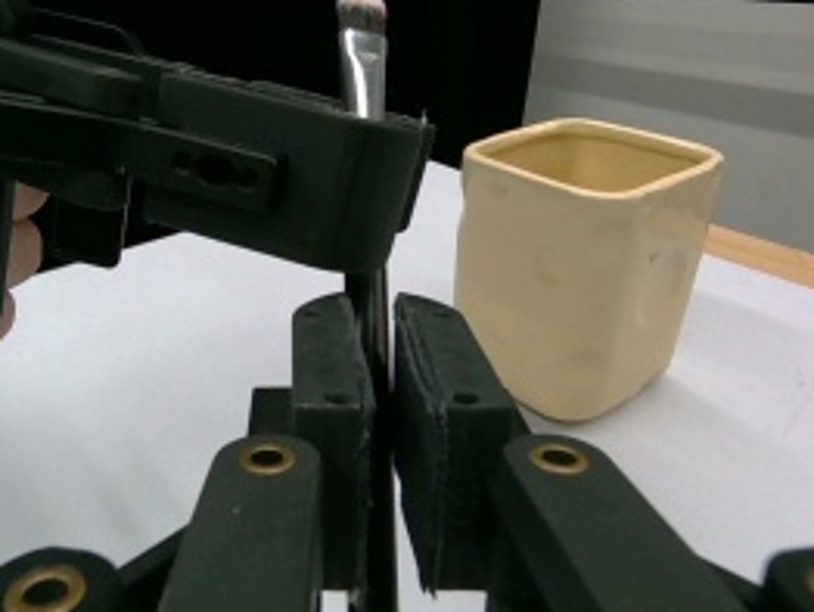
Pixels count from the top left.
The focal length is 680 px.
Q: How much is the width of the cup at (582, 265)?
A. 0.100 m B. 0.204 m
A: A
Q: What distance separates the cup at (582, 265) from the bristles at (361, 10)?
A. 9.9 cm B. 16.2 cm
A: B
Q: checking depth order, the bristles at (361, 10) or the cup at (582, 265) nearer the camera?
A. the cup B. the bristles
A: B
